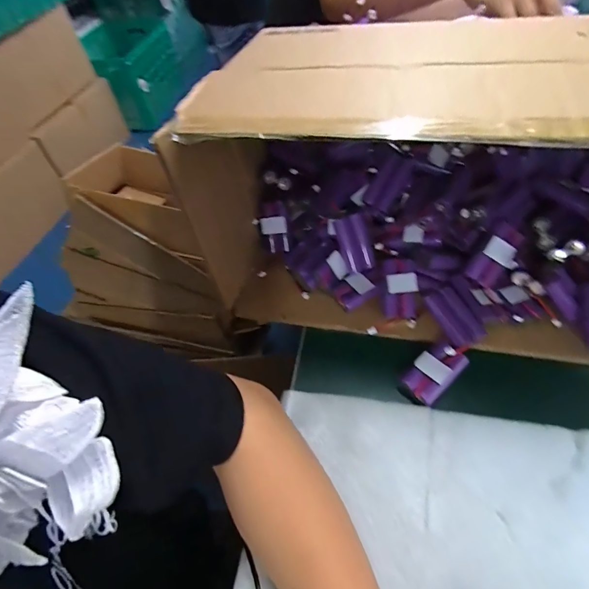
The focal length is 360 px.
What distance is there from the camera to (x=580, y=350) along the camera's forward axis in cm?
34.7

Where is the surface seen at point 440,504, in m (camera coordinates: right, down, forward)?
(0.115, 0.166, 0.280)

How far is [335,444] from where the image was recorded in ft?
1.048

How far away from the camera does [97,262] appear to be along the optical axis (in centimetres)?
83.6

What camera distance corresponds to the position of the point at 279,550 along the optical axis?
24.9cm

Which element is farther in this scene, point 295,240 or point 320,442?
point 295,240

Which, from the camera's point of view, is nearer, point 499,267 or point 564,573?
point 564,573

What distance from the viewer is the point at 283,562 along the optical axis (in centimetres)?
24.5

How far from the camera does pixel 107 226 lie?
2.467 feet

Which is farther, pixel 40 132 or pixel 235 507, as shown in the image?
pixel 40 132

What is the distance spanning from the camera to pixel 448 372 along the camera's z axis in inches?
13.51

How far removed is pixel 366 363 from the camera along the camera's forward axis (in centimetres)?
37.9

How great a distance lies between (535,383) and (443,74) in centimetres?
29.5

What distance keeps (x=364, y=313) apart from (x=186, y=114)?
0.256m

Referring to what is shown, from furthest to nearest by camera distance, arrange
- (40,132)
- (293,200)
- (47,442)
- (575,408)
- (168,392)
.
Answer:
1. (40,132)
2. (293,200)
3. (575,408)
4. (168,392)
5. (47,442)

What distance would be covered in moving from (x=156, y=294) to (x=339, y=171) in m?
0.591

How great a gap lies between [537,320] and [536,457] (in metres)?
0.141

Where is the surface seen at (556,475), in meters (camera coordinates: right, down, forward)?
(0.210, 0.145, 0.280)

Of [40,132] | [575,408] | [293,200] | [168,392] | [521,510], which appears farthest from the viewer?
[40,132]

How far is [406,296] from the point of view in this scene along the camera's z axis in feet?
1.284

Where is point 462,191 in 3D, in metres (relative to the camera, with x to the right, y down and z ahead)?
(0.189, -0.115, 0.400)

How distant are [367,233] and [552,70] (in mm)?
210

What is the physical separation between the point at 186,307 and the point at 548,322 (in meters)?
0.739
